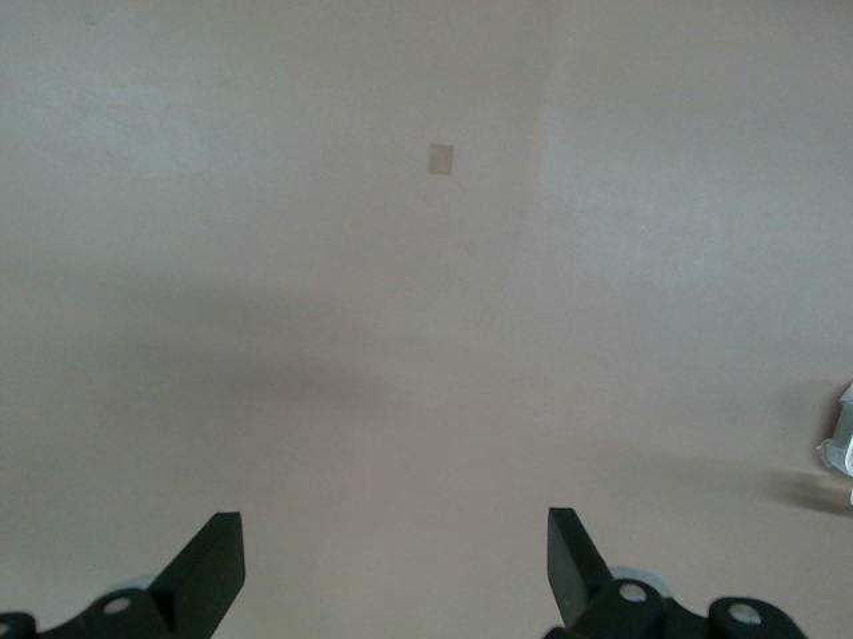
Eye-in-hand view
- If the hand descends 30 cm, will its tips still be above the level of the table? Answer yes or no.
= yes
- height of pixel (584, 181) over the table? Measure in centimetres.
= 0.0
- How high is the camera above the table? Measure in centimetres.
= 54.3
